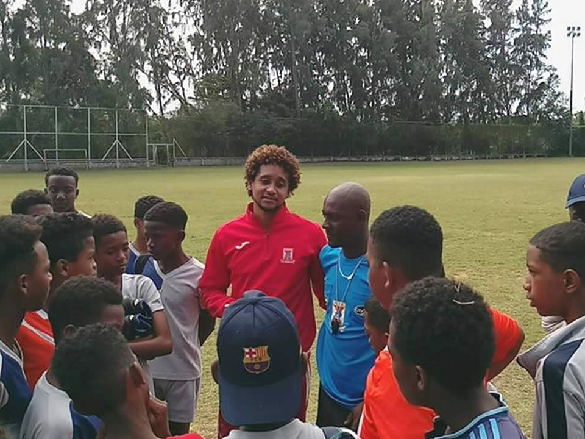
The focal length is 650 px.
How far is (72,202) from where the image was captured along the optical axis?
19.9 feet

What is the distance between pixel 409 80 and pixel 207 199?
47.8 meters

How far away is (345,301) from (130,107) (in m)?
52.5

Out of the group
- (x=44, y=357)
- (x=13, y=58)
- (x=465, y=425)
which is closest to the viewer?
(x=465, y=425)

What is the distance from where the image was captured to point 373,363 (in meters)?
3.36

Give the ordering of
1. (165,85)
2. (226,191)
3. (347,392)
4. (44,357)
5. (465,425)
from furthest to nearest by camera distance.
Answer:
1. (165,85)
2. (226,191)
3. (347,392)
4. (44,357)
5. (465,425)

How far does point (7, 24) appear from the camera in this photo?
172 feet

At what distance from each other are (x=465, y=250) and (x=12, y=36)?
50.0 m

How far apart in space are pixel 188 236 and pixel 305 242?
1015cm

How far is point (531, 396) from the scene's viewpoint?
17.8 feet

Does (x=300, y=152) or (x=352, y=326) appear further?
(x=300, y=152)

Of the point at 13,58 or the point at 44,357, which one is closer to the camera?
the point at 44,357

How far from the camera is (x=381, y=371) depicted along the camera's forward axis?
2431 mm

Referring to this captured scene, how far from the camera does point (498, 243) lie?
528 inches

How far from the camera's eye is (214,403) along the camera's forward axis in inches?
208

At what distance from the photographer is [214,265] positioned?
400cm

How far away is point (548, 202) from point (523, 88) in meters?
60.6

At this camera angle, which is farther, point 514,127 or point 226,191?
point 514,127

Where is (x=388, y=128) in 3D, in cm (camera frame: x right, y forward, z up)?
(933, 6362, 887)

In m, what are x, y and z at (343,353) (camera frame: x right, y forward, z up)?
(0.27, 3.44, -0.71)

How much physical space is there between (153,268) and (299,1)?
6155 centimetres

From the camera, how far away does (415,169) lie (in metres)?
46.4

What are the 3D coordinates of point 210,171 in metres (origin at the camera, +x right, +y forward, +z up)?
(-5.69, 44.89, 3.32)
